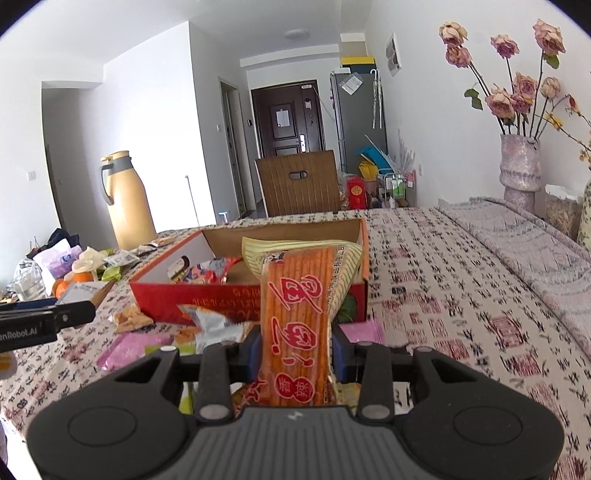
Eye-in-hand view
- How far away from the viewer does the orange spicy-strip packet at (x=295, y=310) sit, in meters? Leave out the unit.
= 0.134
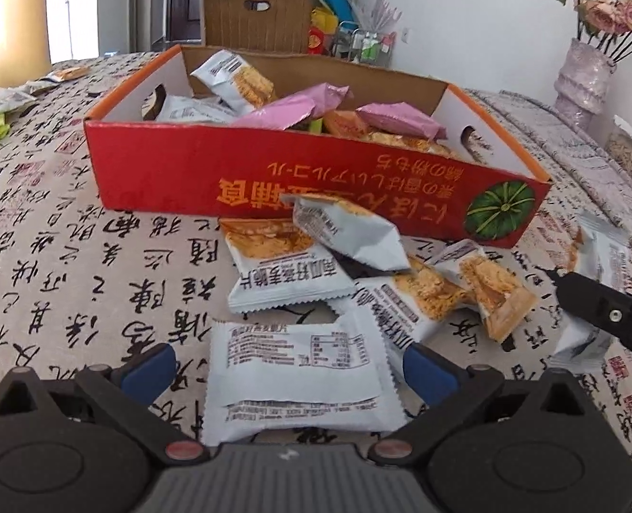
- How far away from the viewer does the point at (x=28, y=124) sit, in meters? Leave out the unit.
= 0.302
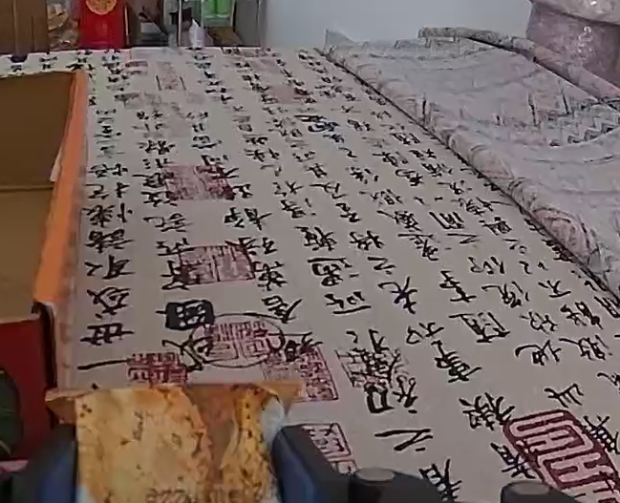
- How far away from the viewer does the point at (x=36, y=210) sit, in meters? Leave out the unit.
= 0.353
